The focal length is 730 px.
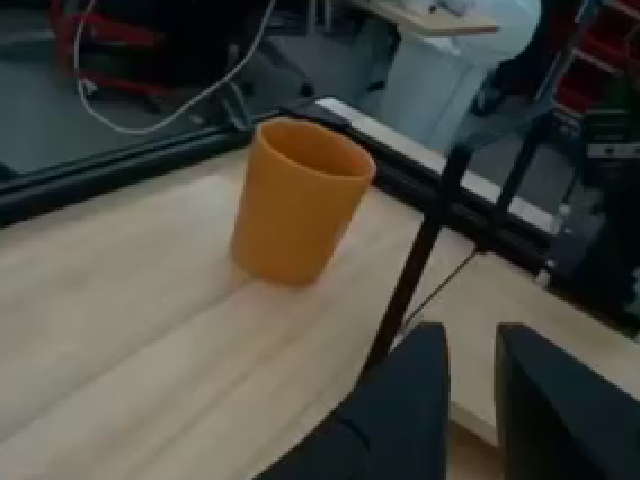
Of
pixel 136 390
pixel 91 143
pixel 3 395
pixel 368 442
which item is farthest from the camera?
pixel 91 143

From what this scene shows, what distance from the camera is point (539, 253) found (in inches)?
28.11

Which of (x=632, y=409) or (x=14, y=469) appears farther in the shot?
(x=14, y=469)

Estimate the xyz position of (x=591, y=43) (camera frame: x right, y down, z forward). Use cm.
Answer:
(135.7, -98.1, 350.0)

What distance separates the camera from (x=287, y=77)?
314.0cm

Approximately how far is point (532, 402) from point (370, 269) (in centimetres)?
52.6

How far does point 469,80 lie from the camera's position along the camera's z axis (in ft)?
8.69

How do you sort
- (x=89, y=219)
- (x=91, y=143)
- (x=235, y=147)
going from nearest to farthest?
(x=89, y=219) → (x=235, y=147) → (x=91, y=143)

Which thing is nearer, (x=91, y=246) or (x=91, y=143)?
(x=91, y=246)

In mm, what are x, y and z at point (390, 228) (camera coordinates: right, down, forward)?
(69, -11, 693)

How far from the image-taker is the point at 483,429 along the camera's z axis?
1.349 feet

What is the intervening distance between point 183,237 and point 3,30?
2801 millimetres

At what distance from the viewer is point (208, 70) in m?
2.79

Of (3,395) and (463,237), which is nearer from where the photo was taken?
(3,395)

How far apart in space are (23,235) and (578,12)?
11.515ft

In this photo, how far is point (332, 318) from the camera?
52.7cm

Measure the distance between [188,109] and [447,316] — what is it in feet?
7.80

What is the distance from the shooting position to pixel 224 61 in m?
2.77

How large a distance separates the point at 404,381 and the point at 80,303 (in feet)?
1.32

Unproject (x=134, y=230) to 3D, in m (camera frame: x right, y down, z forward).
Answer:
(-0.131, -0.007, 0.542)

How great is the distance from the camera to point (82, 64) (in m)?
2.69

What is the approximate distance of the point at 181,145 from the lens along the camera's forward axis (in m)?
0.66

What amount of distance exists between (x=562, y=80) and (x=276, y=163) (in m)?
3.44
